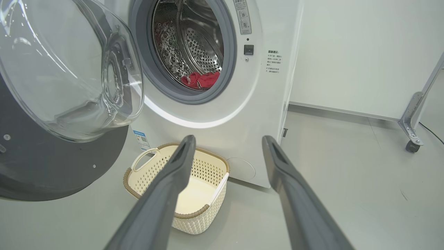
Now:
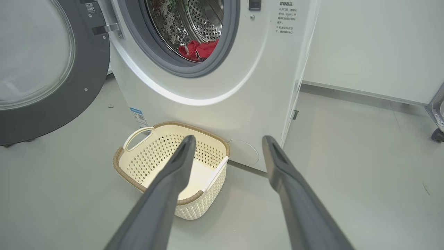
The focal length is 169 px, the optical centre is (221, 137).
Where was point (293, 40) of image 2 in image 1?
[280, 77]
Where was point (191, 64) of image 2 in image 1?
[193, 92]
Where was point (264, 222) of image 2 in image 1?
[263, 233]
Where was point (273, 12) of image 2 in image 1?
[263, 57]
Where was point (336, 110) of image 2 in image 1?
[322, 127]
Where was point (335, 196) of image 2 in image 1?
[325, 206]
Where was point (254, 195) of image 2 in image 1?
[252, 208]
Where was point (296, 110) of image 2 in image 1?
[285, 128]
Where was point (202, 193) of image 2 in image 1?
[208, 207]
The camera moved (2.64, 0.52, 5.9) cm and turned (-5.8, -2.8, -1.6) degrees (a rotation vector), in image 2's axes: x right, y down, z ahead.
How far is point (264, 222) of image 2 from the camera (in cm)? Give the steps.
Same point in image 1: (263, 233)
Lens distortion: small
Without the rotation = (263, 233) rotated by (5.8, 2.8, 1.6) degrees = (267, 214)
Shift in y = 214 - 222 = -8 px, too small to triangulate
Estimated depth ~ 47.2 cm
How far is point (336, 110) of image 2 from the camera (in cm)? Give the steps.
Same point in image 1: (322, 127)
Lens distortion: small
Without the rotation = (322, 127) rotated by (5.8, 2.8, 1.6) degrees = (335, 112)
Shift in y = 112 - 110 = 2 px, too small to triangulate
Estimated depth ~ 87.7 cm
